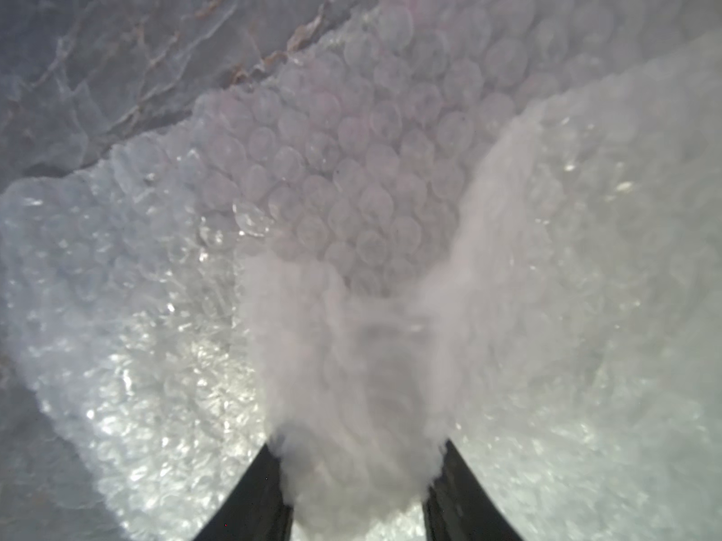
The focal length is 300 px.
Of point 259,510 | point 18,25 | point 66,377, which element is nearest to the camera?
point 259,510

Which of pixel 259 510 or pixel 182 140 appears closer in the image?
pixel 259 510

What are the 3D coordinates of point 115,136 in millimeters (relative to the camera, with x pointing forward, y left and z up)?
(89, 74, 38)

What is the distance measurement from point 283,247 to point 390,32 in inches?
2.53

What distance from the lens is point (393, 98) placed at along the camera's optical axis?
8.6 cm

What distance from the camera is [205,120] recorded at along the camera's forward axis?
3.47 inches

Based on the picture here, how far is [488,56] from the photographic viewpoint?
0.083 metres

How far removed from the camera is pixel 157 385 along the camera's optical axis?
10.9 centimetres

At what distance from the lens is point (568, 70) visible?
8.1 centimetres

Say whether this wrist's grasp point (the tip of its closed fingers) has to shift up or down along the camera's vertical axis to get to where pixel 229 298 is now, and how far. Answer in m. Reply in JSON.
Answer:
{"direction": "up", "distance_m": 0.040}

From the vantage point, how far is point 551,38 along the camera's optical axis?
8.0 centimetres

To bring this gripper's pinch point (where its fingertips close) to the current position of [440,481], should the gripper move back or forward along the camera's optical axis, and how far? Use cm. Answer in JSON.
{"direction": "back", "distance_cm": 2.4}

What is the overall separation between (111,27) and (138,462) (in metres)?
0.138

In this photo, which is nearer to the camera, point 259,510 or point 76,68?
point 259,510

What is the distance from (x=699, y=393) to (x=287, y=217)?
13.5cm

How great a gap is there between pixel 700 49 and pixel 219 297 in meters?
0.151

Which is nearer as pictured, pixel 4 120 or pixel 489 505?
pixel 489 505

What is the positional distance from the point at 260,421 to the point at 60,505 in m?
0.095

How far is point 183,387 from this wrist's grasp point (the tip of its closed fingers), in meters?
0.064

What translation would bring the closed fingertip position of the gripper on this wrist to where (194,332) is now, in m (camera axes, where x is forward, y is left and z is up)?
(0.007, 0.056, 0.029)

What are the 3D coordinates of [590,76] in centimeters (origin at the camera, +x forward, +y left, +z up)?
(8.1, -6.1, 4.8)

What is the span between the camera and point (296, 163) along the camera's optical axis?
90mm

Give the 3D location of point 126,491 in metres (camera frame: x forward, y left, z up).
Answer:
(0.122, 0.094, -0.082)

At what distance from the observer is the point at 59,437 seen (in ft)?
0.379

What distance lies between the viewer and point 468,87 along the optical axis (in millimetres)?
84

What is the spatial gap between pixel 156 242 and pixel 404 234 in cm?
7.8

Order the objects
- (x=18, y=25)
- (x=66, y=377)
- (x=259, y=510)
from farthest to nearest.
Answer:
(x=66, y=377), (x=18, y=25), (x=259, y=510)
